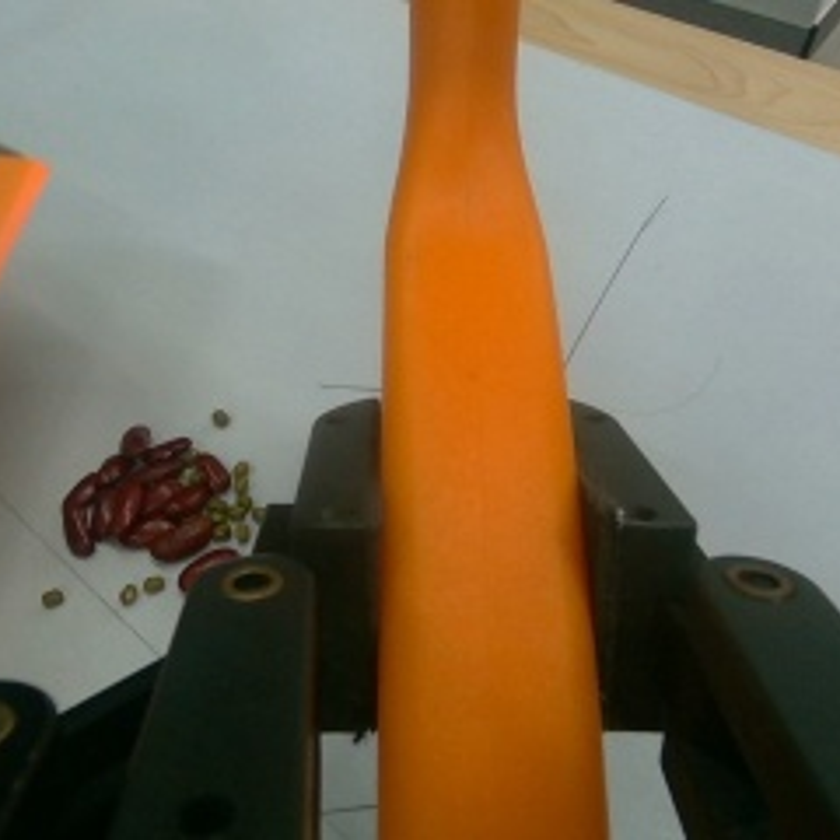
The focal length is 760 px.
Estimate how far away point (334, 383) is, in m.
0.239
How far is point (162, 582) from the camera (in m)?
0.200
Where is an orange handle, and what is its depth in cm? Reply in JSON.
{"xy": [491, 743], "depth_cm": 7.1}
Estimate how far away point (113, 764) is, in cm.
6.4
